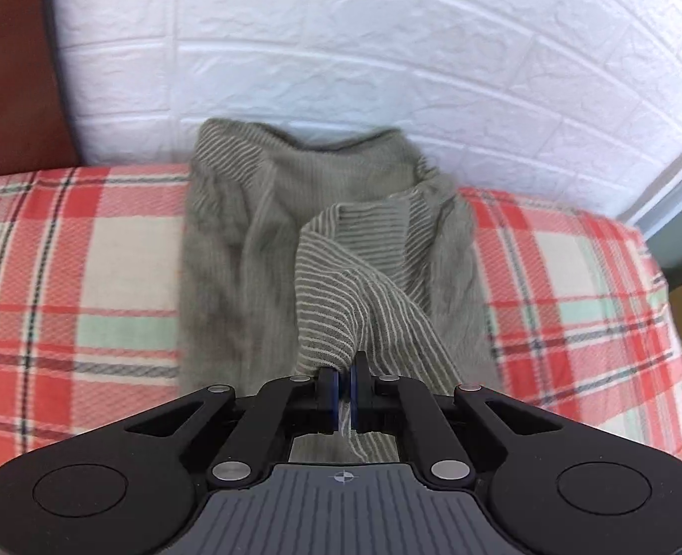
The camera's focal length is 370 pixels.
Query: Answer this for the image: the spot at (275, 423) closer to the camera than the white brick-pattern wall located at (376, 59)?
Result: yes
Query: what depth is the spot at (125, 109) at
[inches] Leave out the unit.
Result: 10.0
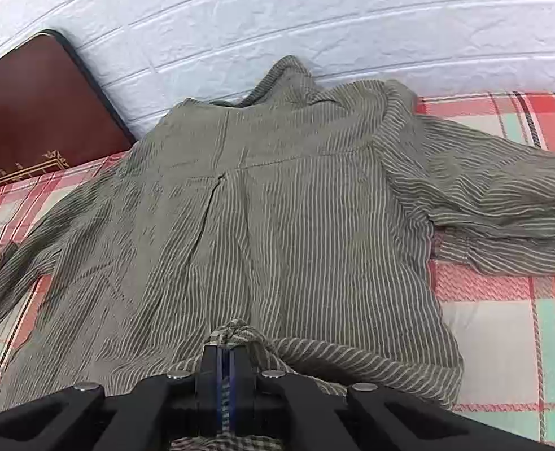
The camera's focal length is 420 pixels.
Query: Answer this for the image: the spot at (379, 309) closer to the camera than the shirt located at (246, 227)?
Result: yes
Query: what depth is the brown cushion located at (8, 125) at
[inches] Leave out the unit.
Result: 26.3
